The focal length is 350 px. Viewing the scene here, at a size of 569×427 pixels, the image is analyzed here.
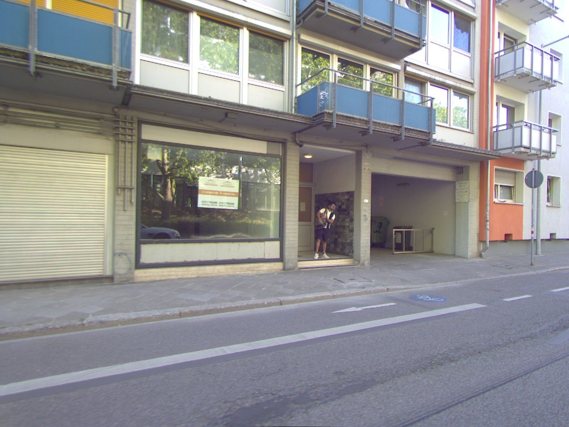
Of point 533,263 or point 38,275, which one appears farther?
point 533,263

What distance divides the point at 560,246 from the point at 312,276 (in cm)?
1500

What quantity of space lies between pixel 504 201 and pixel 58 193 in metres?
15.0

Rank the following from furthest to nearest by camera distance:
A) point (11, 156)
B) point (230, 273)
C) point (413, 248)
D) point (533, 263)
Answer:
point (413, 248), point (533, 263), point (230, 273), point (11, 156)

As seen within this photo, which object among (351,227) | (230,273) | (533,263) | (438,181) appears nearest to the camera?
(230,273)

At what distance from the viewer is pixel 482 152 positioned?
12.0m

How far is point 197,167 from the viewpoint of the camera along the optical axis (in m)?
12.0

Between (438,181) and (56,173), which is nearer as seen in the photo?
(56,173)

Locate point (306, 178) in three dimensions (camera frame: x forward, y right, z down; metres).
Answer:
(12.81, 0.80, -1.23)

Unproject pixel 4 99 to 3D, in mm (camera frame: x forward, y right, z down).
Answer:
(6590, -5108, -2007)

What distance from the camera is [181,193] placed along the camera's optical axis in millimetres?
20227

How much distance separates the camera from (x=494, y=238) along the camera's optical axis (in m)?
13.9

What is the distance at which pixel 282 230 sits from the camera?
9.26 metres

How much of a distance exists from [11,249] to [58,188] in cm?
134

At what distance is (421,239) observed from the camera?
1494 cm

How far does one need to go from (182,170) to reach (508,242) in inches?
534

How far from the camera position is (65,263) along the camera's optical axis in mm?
7063

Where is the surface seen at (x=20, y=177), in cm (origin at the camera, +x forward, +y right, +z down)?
(673, -493, -64)

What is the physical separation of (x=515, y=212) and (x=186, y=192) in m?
15.7

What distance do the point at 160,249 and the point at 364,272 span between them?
509 centimetres

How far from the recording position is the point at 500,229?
13.7 metres

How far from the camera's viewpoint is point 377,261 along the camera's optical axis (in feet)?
35.8

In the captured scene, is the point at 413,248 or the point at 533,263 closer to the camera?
the point at 533,263
